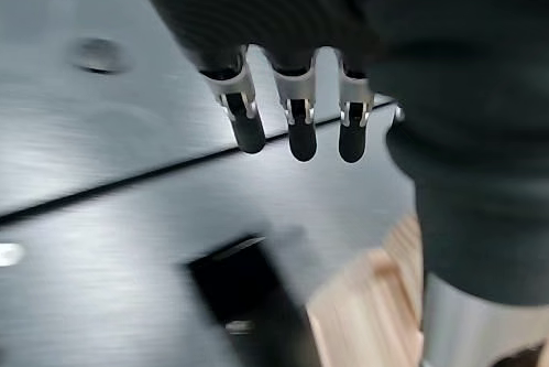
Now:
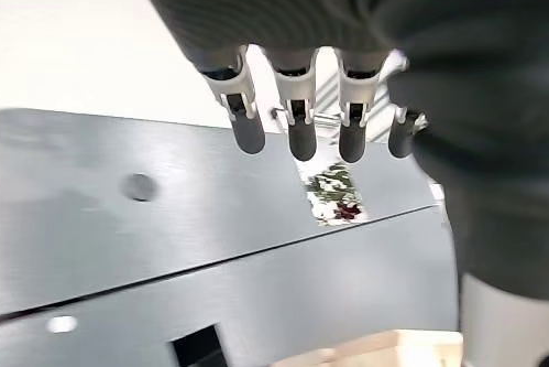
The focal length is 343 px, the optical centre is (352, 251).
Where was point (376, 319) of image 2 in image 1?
hidden
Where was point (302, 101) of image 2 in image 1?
on the gripper
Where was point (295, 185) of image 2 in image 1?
hidden
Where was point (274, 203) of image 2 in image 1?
hidden
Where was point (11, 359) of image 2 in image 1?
out of view
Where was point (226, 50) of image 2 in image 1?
on the gripper
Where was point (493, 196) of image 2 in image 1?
on the gripper
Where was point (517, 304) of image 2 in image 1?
on the gripper
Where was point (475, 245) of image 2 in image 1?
on the gripper
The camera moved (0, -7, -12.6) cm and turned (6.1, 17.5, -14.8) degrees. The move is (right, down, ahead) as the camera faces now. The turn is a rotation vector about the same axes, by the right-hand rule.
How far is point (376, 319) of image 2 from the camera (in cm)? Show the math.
In image 1: hidden, so can't triangulate
Estimated depth ≈ 42.4 cm
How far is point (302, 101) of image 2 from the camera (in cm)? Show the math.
In image 1: it moves with the camera, so can't triangulate
Estimated depth ≈ 14.8 cm
